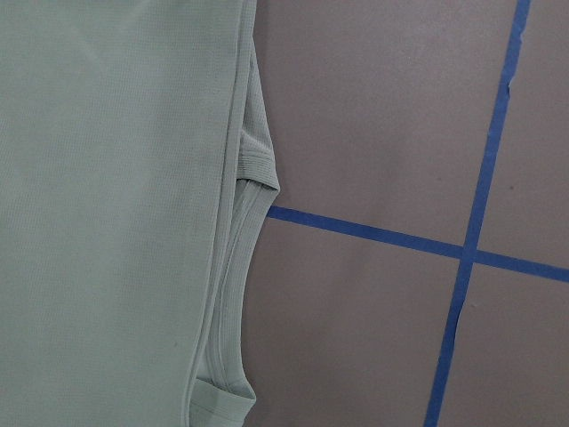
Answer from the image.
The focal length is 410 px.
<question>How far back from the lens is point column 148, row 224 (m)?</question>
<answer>Roughly 0.322 m from the viewpoint.</answer>
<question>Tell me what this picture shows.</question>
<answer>A folded grey-green garment, probably a shirt, lies on a brownish surface marked with crossing blue lines.</answer>
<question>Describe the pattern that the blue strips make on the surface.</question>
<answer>The blue strips cross each other to form a grid-like pattern.</answer>
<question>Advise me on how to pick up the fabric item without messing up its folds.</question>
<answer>Slide a support under the folded stack and lift all the layers together, keeping it level.</answer>
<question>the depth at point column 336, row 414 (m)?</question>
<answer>Somewhere near 0.316 m.</answer>
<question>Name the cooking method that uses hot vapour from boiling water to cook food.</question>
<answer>Steaming</answer>
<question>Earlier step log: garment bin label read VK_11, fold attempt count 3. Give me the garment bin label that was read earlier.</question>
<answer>The garment bin label was VK_11.</answer>
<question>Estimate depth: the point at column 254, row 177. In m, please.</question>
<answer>It's about 0.315 m away.</answer>
